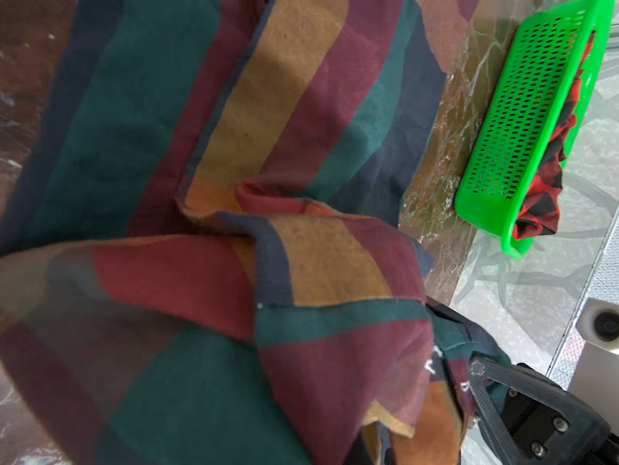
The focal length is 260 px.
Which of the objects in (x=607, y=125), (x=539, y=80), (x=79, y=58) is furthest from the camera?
(x=607, y=125)

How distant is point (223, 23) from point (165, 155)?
6.3 centimetres

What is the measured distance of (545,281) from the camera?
0.52 m

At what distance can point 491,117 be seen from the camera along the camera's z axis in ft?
1.28

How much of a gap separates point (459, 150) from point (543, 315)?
15.93 inches

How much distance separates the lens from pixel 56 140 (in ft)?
0.37

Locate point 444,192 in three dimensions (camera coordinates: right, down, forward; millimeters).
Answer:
(214, -58, 399)

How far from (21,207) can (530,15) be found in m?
0.66

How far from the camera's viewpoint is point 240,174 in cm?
15.1

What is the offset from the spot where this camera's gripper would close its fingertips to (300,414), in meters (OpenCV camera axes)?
(-0.008, -0.006, -0.025)

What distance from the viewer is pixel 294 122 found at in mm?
154

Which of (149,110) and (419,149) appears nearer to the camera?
(149,110)

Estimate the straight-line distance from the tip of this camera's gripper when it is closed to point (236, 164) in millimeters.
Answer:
111

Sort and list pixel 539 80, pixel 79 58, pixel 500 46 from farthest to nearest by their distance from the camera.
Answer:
1. pixel 500 46
2. pixel 539 80
3. pixel 79 58

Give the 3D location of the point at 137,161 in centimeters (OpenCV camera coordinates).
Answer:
(-7.7, -3.0, 12.3)

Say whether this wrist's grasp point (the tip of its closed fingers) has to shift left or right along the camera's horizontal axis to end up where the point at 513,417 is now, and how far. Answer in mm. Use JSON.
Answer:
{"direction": "right", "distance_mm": 143}

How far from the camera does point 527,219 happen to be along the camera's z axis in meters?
0.45

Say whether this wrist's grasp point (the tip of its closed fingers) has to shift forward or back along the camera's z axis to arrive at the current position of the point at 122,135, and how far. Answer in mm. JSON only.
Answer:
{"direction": "forward", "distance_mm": 23}

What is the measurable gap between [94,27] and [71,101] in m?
0.03

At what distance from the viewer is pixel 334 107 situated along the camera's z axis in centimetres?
15.9

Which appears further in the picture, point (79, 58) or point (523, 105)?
point (523, 105)

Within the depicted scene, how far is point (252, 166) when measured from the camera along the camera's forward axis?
0.15 metres

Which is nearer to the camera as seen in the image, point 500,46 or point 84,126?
point 84,126

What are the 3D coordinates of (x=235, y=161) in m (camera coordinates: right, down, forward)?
(-0.040, -0.037, 0.147)

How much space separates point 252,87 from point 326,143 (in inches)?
2.14

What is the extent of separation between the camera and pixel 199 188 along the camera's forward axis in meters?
0.14

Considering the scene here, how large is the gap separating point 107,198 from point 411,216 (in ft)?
1.07
